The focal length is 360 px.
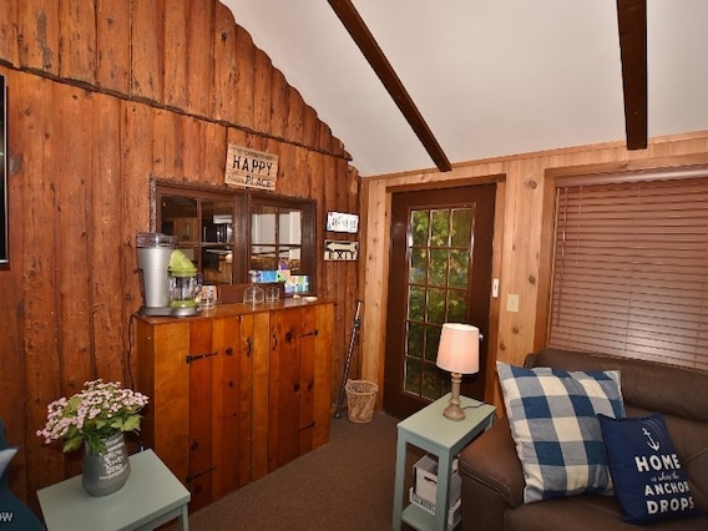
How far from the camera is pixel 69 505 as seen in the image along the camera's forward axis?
4.44 feet

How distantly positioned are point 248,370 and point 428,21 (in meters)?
2.21

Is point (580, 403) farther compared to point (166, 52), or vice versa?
point (166, 52)

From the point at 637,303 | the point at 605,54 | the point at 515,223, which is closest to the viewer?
the point at 605,54

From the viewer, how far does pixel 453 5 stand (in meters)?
1.80

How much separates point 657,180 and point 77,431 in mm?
3082

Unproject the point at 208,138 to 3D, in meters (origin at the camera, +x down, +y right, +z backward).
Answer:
(-0.82, -0.94, -2.30)

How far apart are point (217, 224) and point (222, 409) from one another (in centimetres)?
120

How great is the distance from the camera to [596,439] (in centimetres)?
159

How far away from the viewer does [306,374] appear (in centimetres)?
255

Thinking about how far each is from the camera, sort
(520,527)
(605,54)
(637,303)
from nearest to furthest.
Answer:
(520,527)
(605,54)
(637,303)

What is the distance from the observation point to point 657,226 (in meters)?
2.09

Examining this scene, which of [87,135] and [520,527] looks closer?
[520,527]

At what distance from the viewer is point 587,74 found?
189cm

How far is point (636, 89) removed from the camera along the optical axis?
179 cm

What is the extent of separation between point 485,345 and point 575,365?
803mm

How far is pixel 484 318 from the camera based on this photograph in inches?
108

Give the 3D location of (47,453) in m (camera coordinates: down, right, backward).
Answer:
(0.96, -1.57, -1.80)

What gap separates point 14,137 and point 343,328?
8.43ft

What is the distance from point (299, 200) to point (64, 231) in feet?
5.07

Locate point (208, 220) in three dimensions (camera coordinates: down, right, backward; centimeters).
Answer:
(-31, -99, -242)

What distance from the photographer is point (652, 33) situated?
1.64 meters

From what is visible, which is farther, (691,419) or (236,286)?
(236,286)
